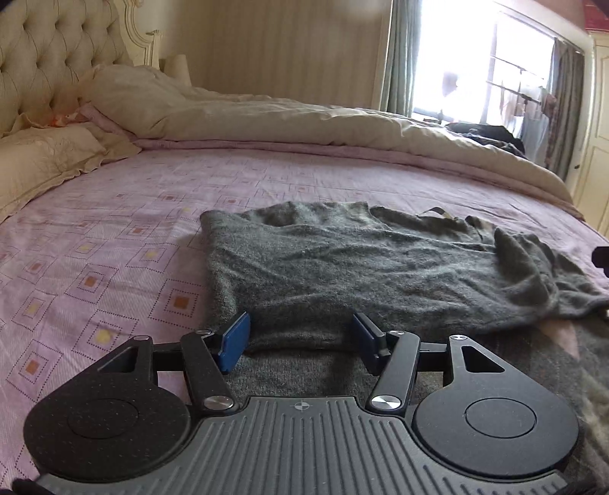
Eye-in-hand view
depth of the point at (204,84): 198.7 cm
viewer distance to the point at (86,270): 17.8 cm
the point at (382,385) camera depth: 6.8 cm
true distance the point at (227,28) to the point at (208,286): 251.9 cm
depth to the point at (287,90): 190.9 cm
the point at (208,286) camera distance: 15.2 cm
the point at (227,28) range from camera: 172.6 cm
